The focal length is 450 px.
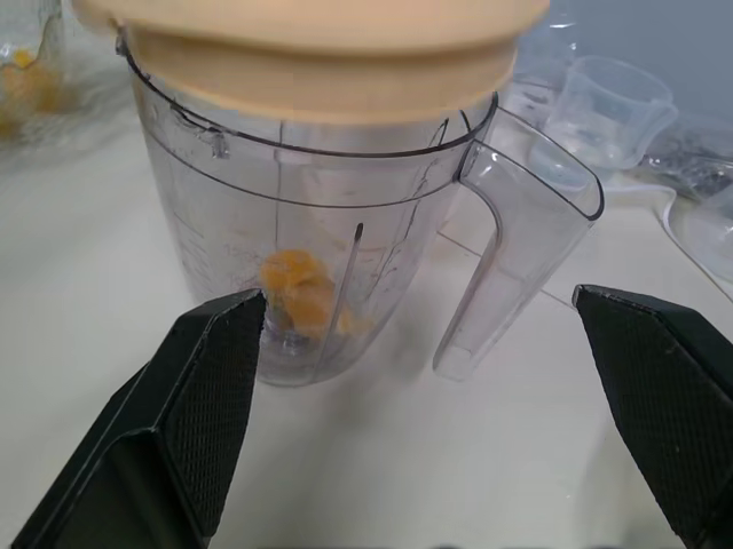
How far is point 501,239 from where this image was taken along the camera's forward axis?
5.95 inches

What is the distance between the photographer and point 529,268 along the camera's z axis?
157mm

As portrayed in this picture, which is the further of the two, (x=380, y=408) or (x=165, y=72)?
(x=380, y=408)

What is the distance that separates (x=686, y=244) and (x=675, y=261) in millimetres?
29

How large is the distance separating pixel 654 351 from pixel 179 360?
75mm

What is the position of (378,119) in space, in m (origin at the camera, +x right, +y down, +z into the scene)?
(0.003, -0.031, 0.091)

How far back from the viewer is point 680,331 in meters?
0.071

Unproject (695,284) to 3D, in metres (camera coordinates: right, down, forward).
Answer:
(0.283, 0.011, 0.381)

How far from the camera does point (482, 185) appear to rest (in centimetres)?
14.0

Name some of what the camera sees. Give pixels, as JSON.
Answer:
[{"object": "handle", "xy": [504, 263]}, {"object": "jar", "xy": [333, 229]}]

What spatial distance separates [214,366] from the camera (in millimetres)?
71

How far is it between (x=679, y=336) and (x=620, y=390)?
19 mm

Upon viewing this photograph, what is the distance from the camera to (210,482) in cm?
6.8

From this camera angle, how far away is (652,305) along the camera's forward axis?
0.259 ft

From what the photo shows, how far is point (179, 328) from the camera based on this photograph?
72 mm

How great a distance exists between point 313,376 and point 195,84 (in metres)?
0.195

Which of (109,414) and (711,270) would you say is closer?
(109,414)

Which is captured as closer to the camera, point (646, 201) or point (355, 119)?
point (355, 119)
